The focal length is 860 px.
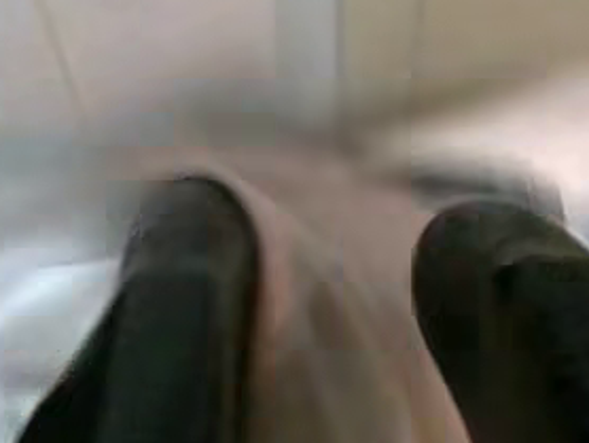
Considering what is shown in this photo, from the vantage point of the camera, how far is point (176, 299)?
7.3 cm

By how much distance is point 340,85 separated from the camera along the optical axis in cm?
51.9

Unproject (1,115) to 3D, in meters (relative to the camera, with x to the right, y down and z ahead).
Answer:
(-0.133, -0.048, 0.383)

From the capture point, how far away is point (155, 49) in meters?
0.414

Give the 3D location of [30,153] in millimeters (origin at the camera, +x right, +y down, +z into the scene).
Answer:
(-127, -33, 409)

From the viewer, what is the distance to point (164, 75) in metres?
0.429

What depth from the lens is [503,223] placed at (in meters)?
0.088

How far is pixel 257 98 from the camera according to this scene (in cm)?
48.4

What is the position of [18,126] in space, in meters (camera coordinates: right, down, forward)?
(-0.128, -0.044, 0.392)

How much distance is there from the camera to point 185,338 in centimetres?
6.8

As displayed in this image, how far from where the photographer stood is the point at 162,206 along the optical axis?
9.0cm

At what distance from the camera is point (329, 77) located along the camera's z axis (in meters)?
0.511
